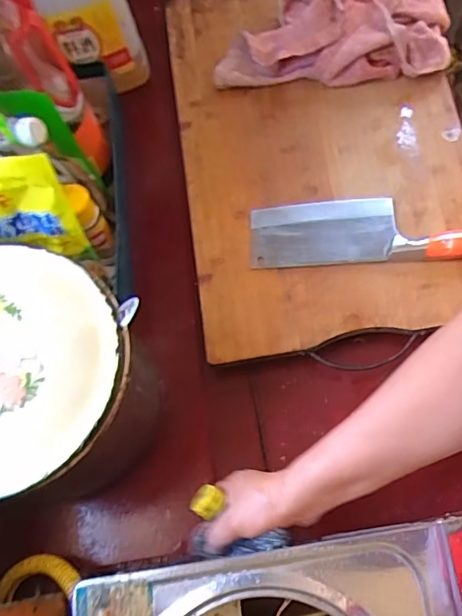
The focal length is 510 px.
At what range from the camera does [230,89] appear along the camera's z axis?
73.9 cm

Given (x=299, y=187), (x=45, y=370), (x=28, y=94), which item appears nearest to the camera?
(x=45, y=370)

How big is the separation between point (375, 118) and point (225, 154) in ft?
0.662

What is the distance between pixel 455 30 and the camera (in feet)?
4.187

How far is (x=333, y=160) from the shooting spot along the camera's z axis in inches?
26.78

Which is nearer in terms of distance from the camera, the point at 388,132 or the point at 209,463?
the point at 209,463

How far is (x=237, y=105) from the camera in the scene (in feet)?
2.390

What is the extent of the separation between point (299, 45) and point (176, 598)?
0.646m

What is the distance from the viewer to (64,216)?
0.525 m

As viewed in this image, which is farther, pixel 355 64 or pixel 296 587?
pixel 355 64

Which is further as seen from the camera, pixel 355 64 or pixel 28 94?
pixel 355 64

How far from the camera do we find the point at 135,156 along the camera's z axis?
2.878 ft

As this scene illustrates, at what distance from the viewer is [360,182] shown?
2.187ft

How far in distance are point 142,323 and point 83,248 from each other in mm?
135

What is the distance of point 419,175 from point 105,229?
392 millimetres

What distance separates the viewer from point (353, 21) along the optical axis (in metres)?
0.685

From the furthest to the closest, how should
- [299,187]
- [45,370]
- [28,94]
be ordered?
[299,187]
[28,94]
[45,370]

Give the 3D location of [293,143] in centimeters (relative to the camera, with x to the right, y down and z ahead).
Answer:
(8.8, -20.4, 69.4)

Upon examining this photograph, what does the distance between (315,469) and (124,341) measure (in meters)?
0.202

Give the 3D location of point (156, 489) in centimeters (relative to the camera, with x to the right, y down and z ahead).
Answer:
(-8.4, 21.2, 57.3)

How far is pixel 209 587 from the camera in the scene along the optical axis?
408mm

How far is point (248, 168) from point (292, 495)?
0.435 metres

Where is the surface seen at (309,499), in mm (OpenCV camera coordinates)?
(69, 170, 418)
